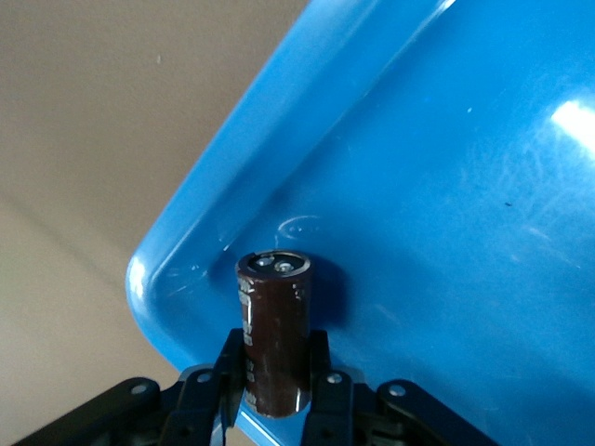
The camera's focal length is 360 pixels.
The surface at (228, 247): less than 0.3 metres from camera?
yes
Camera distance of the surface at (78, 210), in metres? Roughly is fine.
0.19 metres
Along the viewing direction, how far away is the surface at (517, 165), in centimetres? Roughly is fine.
11 centimetres
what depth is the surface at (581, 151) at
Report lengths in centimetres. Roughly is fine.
11 centimetres
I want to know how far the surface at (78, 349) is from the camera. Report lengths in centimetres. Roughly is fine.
24 centimetres
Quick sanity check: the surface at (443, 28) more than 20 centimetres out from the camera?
no
